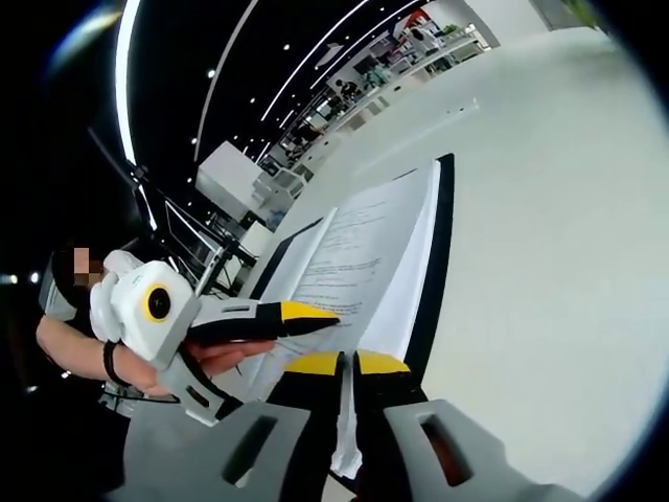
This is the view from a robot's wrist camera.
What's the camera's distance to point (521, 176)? Point (521, 176) has a depth from the camera of 0.125m.
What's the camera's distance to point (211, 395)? Point (211, 395) has a depth from the camera of 0.109m.
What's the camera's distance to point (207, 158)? Point (207, 158) has a depth from the camera of 3.814m.
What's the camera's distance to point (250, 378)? Point (250, 378) has a depth from the camera of 0.243m.
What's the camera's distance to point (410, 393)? Point (410, 393) has a depth from the camera of 0.063m.
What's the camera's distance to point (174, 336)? Point (174, 336) has a depth from the camera of 0.123m.
